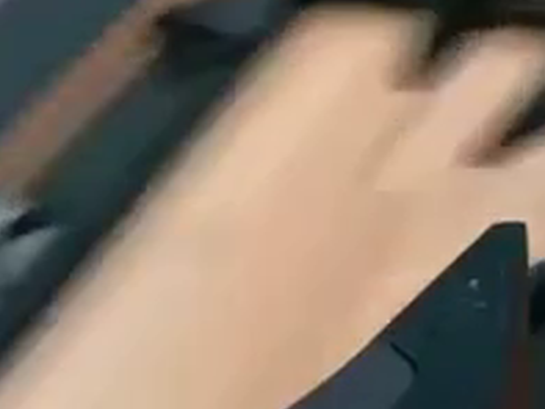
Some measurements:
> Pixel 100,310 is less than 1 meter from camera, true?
Yes
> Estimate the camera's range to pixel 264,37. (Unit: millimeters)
614
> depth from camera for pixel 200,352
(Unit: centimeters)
46.9
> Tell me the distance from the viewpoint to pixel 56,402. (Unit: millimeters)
475
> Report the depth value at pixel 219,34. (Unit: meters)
0.607
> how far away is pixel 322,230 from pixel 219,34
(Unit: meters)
0.176
